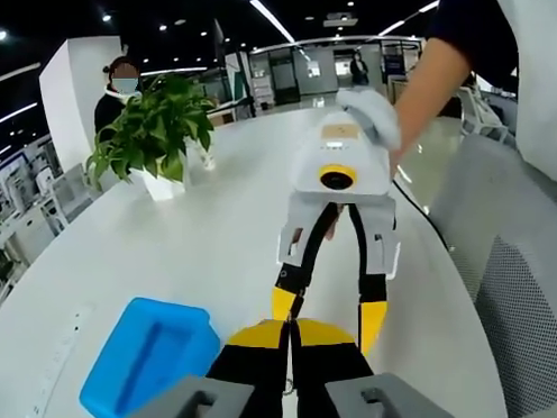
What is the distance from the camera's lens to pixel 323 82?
5.296 meters

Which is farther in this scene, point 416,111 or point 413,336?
point 416,111

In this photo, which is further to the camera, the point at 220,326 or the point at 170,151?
the point at 170,151

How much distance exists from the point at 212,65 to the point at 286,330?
19.610 ft

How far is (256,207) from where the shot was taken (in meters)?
0.491

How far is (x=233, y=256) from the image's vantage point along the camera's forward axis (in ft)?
1.210

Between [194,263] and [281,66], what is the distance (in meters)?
6.012

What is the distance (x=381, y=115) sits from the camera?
0.144 meters

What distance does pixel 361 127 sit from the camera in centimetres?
14.9

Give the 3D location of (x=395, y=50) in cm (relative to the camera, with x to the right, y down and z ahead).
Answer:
(292.7, -407.0, 447.8)

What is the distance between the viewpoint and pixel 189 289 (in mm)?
321

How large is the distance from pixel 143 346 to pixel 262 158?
2.115ft

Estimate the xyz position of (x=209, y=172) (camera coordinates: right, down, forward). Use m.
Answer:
(-0.229, -0.121, 0.757)

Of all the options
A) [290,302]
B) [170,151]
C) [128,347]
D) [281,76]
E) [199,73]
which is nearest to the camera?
[290,302]

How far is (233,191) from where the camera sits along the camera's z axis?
585mm

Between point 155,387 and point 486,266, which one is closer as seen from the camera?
point 155,387

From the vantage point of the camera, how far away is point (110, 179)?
237.3 centimetres

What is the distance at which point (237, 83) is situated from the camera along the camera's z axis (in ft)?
5.673

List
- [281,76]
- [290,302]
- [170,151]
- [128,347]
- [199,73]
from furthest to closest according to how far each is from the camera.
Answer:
1. [281,76]
2. [199,73]
3. [170,151]
4. [128,347]
5. [290,302]

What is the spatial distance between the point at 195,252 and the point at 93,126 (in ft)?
9.726

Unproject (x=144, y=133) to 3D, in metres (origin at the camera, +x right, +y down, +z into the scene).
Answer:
(-0.312, -0.176, 0.466)

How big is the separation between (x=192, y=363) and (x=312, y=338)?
0.163 metres

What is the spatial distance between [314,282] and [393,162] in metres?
0.174
